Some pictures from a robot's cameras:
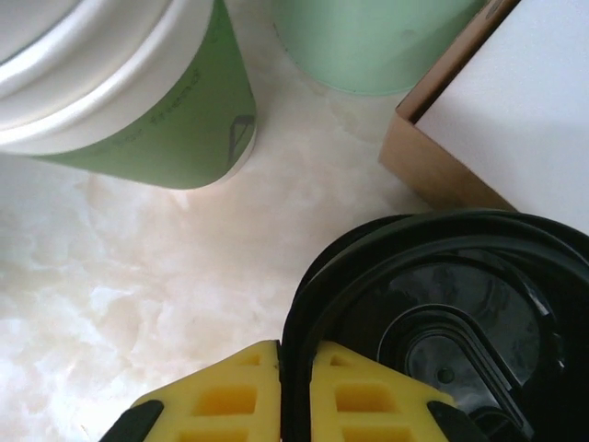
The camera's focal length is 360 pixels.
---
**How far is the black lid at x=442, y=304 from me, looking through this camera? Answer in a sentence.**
Measured from the camera, the black lid at x=442, y=304 is 10.2 cm away.

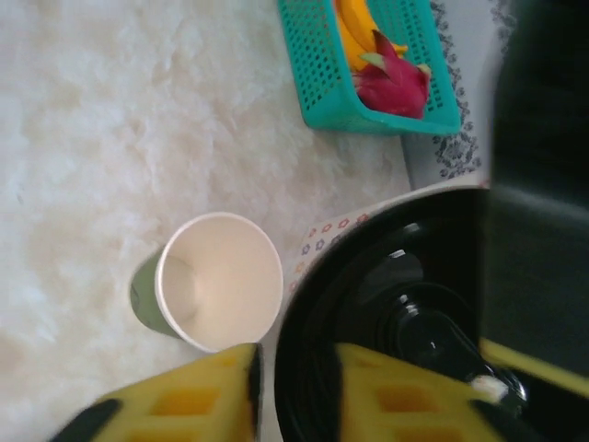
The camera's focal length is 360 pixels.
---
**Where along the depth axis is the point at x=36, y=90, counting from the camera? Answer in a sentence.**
From where the picture was taken, the point at x=36, y=90 is about 27.7 cm away.

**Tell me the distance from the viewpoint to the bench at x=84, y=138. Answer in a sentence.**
The scene depth at the bench at x=84, y=138 is 29.3 cm.

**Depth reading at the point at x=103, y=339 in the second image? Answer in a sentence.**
The z-distance from the camera to the point at x=103, y=339 in the second image is 27.1 cm.

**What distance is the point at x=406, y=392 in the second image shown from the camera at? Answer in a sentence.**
The scene depth at the point at x=406, y=392 in the second image shown is 7.1 cm.

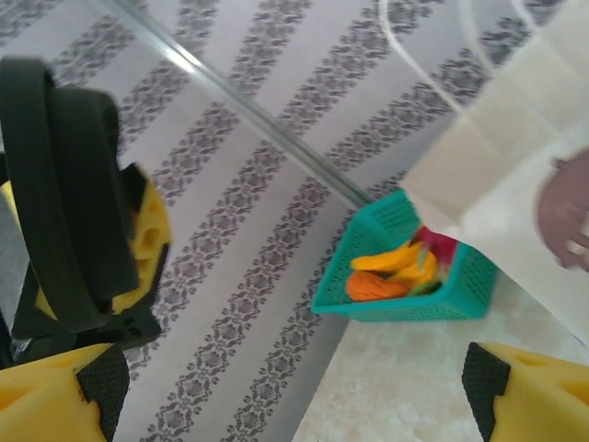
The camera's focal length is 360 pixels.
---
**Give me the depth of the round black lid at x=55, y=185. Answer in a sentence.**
From where the picture was taken, the round black lid at x=55, y=185 is about 8.7 cm away.

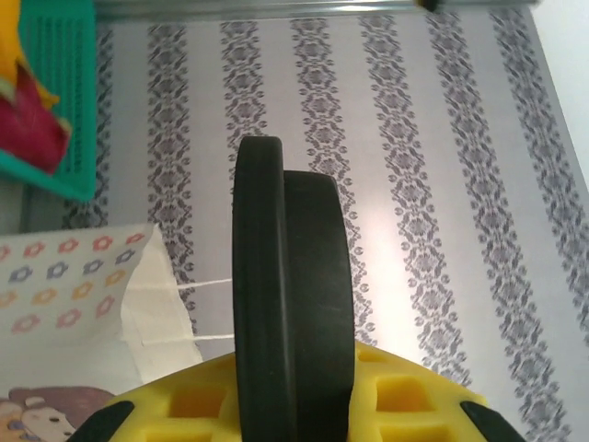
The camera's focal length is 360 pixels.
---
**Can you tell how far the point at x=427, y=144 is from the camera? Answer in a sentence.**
The point at x=427, y=144 has a depth from the camera of 64.8 cm.

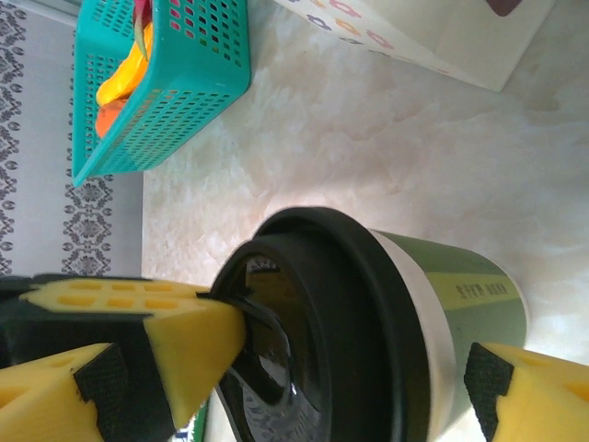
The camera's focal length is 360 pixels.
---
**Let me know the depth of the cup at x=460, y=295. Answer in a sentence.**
From the lens, the cup at x=460, y=295 is about 11.7 cm away.

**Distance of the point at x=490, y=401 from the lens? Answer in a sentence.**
The z-distance from the camera to the point at x=490, y=401 is 8.4 cm.

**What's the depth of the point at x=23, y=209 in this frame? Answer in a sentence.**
The z-distance from the camera to the point at x=23, y=209 is 53.7 cm.

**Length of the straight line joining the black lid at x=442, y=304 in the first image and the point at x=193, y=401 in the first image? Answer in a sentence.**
The estimated distance from the point at x=193, y=401 in the first image to the black lid at x=442, y=304 in the first image is 7.1 cm.

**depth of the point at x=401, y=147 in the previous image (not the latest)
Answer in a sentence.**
The scene depth at the point at x=401, y=147 in the previous image (not the latest) is 64.2 cm.

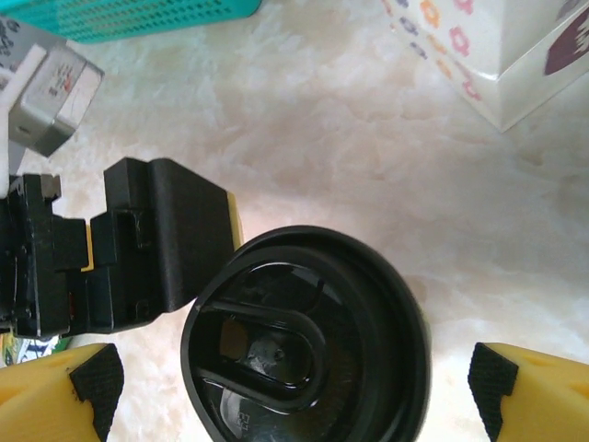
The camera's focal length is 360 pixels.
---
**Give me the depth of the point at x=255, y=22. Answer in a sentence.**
The point at x=255, y=22 sits 32.4 cm from the camera.

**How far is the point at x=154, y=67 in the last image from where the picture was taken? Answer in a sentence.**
The distance from the camera to the point at x=154, y=67 in the last image is 38.2 cm.

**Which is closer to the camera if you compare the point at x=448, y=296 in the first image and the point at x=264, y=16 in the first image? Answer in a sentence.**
Of the point at x=448, y=296 in the first image and the point at x=264, y=16 in the first image, the one in front from the camera's view is the point at x=448, y=296 in the first image.

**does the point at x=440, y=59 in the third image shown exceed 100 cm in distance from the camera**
nope

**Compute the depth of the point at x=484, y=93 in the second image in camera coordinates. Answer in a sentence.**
The scene depth at the point at x=484, y=93 in the second image is 55.8 cm.

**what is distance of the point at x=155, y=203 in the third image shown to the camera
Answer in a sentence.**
The photo places the point at x=155, y=203 in the third image shown at a depth of 15.7 cm.

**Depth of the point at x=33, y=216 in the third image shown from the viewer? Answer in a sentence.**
Relative to the camera, the point at x=33, y=216 in the third image shown sits at a depth of 8.5 cm.

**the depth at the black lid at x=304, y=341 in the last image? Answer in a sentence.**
In camera coordinates, the black lid at x=304, y=341 in the last image has a depth of 11.8 cm.

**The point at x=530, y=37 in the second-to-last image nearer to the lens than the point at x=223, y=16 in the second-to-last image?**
yep

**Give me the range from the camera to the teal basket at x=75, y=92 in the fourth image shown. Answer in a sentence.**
The teal basket at x=75, y=92 in the fourth image shown lies at roughly 54.6 cm from the camera.

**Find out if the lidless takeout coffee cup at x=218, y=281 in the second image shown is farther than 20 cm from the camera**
yep

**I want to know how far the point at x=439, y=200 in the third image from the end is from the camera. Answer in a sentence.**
The estimated depth of the point at x=439, y=200 in the third image from the end from the camera is 62.2 cm.

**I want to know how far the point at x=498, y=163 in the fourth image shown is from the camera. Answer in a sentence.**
The distance from the camera to the point at x=498, y=163 in the fourth image shown is 64.7 cm.

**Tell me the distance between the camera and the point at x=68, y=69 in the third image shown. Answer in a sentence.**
The distance from the camera to the point at x=68, y=69 in the third image shown comes out to 69.3 cm.

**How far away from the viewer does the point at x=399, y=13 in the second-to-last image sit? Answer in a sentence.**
The estimated depth of the point at x=399, y=13 in the second-to-last image from the camera is 12.3 cm.

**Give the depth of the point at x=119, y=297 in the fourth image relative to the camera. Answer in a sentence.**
The distance from the camera to the point at x=119, y=297 in the fourth image comes out to 20.7 cm.

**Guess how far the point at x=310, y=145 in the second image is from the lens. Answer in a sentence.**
The depth of the point at x=310, y=145 in the second image is 46.9 cm.

